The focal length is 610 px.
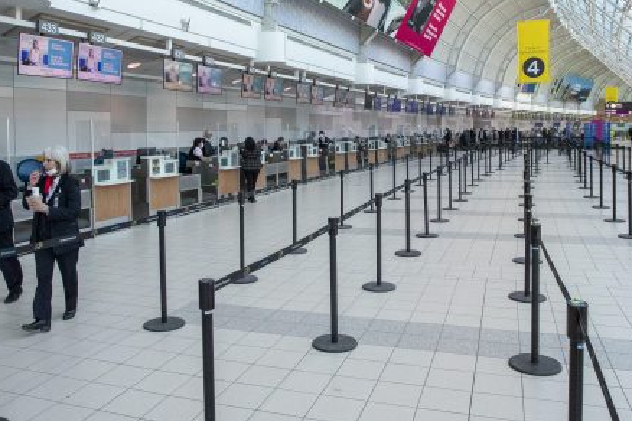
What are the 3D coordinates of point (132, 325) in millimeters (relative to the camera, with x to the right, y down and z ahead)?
(-1704, 1055, 5605)

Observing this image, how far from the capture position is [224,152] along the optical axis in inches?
629

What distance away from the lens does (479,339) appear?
5239 mm

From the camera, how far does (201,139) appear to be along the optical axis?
51.1 feet

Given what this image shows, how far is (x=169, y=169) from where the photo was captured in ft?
42.7

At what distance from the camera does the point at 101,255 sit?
28.7 ft

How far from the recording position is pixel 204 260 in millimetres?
8472

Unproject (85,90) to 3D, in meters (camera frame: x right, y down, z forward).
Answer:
(-5.32, -2.78, 13.59)

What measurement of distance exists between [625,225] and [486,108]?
40.3 meters

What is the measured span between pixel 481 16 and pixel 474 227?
105ft

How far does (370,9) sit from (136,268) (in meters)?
16.4

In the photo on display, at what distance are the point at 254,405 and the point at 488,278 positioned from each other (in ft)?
13.6

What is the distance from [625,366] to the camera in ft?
15.3

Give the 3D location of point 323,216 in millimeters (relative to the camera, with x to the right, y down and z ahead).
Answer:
(144, 117, 12322)

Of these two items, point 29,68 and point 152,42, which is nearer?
point 29,68

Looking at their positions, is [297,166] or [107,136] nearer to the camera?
[107,136]

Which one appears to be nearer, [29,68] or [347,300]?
[347,300]

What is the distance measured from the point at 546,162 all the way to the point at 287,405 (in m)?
29.6

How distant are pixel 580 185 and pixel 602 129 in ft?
96.3

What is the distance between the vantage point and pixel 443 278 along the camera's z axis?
7352 mm

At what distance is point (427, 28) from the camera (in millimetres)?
28502

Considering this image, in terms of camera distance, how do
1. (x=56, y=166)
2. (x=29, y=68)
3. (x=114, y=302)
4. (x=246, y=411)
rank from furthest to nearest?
1. (x=29, y=68)
2. (x=114, y=302)
3. (x=56, y=166)
4. (x=246, y=411)

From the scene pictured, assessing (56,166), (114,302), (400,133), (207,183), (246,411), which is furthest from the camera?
(400,133)
